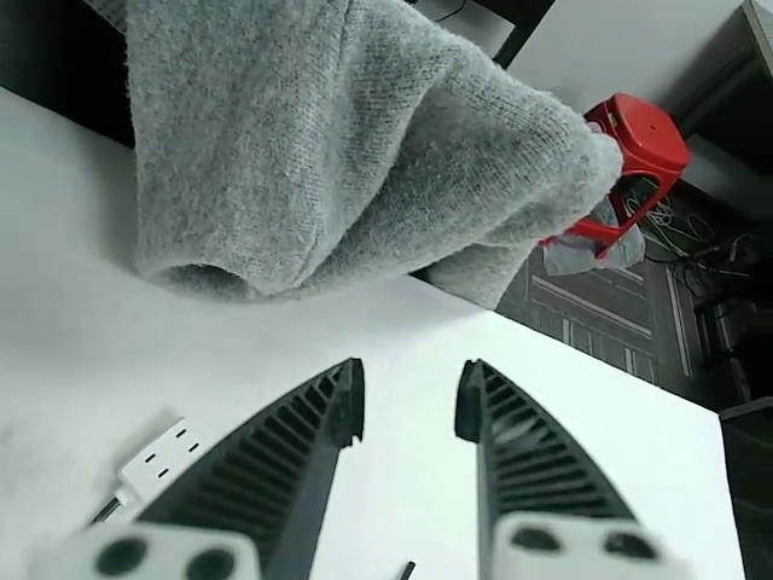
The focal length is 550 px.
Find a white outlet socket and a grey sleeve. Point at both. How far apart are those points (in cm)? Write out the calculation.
White outlet socket: at (156, 456), depth ≈ 35.3 cm
Grey sleeve: at (327, 157), depth ≈ 26.4 cm
Gap in the image plane ≈ 20.8 cm
Depth gap = 35.3 - 26.4 = 8.9 cm
Distance = √(gap in the image plane² + depth gap²) = √(20.8² + 8.9²) = 22.6 cm
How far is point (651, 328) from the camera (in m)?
1.657
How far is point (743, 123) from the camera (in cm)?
161.6
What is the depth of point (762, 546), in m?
1.304
